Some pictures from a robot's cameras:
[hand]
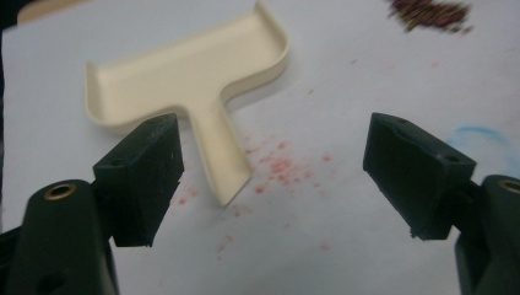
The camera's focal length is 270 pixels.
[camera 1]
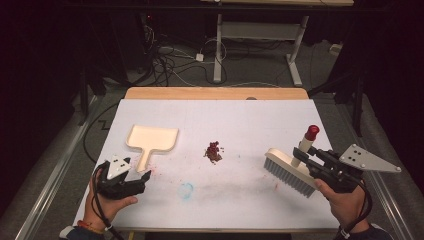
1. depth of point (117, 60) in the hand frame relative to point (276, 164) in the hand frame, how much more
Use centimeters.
9.7
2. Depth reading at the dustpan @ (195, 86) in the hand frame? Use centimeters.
25.4
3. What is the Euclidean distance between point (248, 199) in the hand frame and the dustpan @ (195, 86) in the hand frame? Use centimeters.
12.9
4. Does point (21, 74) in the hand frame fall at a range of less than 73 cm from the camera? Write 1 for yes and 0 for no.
1
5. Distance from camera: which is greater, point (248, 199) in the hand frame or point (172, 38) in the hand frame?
point (172, 38) in the hand frame
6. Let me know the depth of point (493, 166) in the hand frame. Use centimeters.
17.7
